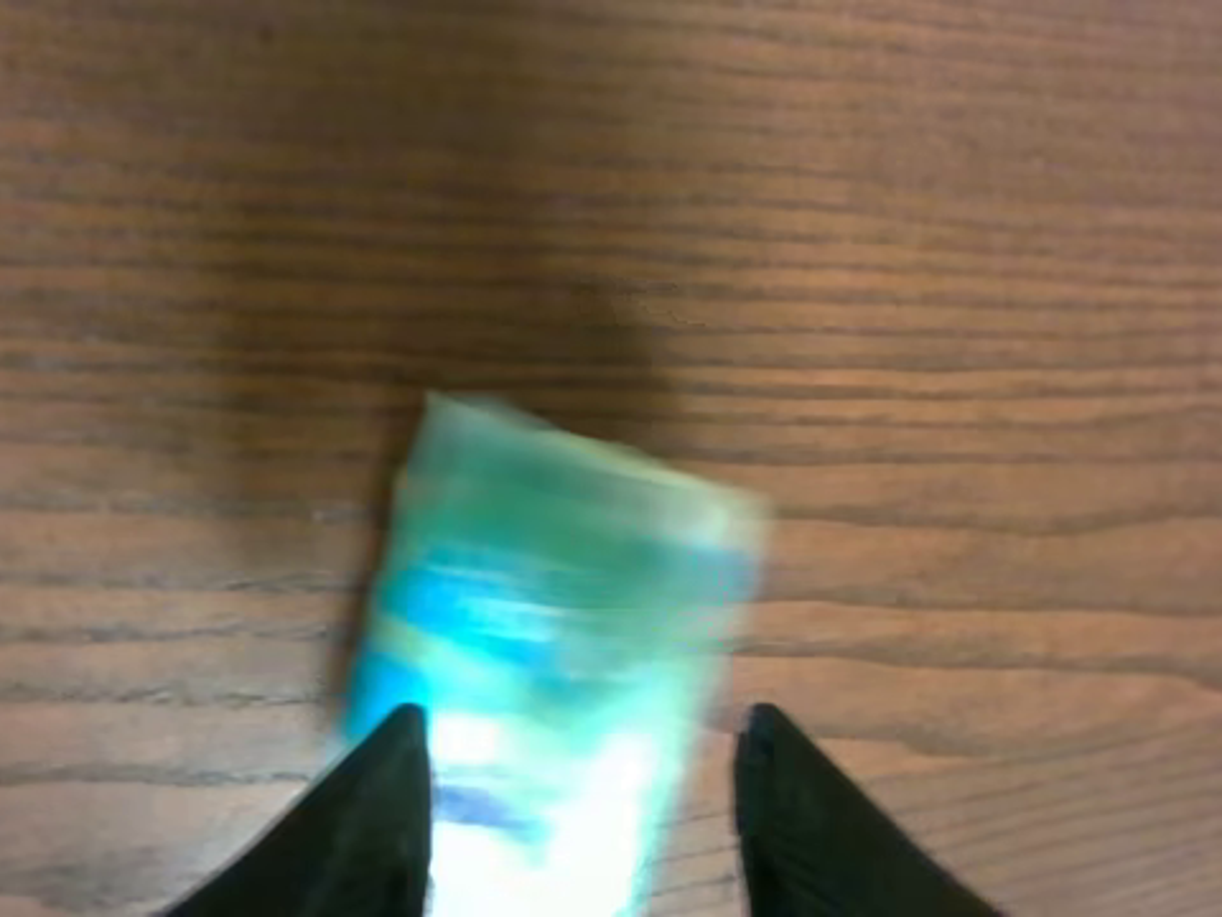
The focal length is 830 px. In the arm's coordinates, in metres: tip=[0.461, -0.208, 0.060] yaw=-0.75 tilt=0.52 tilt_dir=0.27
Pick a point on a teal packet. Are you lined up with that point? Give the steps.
Teal packet: at (566, 576)
Where the gripper would land: (479, 639)
Offset right in the picture ≈ 0.017 m
Offset up in the picture ≈ 0.011 m
Picture right, in the arm's axes = (cos(yaw), sin(yaw)) = (cos(-0.75), sin(-0.75)) = (0.732, -0.682)
Picture up, in the arm's axes = (-sin(yaw), cos(yaw)) = (0.682, 0.732)
Move = offset right × picture right + offset up × picture up = 0.017 × (0.732, -0.682) + 0.011 × (0.682, 0.732) = (0.020, -0.004) m
Target = tip + move = (0.461, -0.208) + (0.020, -0.004) = (0.481, -0.212) m
Length of the move = √(0.020² + (-0.004)²) = 0.02040 m
Lined up (within 0.02 m)? 0.02040 ≥ 0.02, so no
